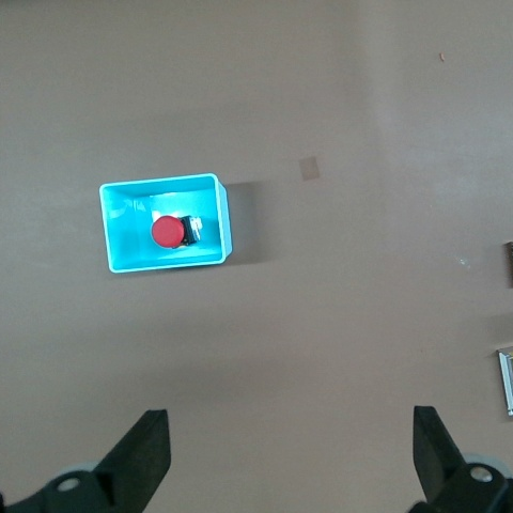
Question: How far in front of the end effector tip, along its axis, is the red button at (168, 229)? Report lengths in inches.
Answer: Still 13.2 in.

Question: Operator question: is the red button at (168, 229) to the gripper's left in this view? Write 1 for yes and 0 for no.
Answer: 1

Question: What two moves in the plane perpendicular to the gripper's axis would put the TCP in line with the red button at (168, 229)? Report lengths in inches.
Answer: The gripper should go 6.7 in left and 2.8 in up.

